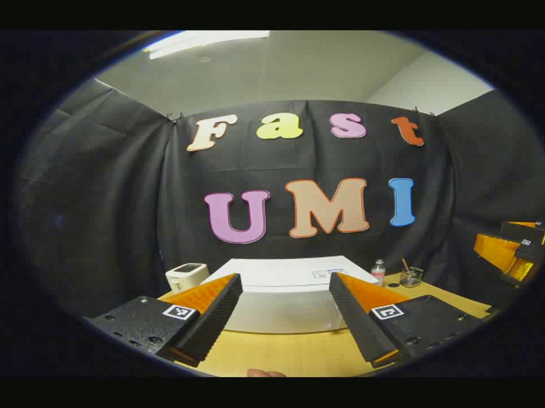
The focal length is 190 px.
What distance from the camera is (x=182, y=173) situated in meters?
0.699

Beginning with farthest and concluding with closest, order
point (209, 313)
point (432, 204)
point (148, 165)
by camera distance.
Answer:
point (148, 165) → point (432, 204) → point (209, 313)

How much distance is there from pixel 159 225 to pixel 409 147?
1200 mm

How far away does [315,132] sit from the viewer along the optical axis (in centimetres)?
65.9

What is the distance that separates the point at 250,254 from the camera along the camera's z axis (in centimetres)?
65.2

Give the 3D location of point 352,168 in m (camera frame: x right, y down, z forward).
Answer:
(0.301, -0.157, 0.624)

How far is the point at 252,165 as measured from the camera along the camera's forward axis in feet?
2.229

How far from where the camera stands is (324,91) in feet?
4.327

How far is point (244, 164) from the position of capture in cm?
68.2

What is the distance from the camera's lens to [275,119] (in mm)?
688

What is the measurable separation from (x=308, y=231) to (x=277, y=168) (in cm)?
28.9

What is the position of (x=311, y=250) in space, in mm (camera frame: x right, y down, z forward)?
(141, 192, 631)

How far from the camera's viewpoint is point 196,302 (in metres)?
0.079

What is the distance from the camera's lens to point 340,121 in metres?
0.643

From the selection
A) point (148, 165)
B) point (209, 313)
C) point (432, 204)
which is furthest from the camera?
point (148, 165)

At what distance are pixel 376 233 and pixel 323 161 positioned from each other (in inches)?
14.91

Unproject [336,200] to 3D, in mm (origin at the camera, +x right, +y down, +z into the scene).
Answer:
(229, -14, 623)

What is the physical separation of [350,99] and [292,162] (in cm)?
130.7

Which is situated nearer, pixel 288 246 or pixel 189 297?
pixel 189 297

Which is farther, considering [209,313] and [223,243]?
[223,243]

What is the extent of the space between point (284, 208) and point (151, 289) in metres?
0.786

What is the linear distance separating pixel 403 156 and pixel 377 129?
176 mm
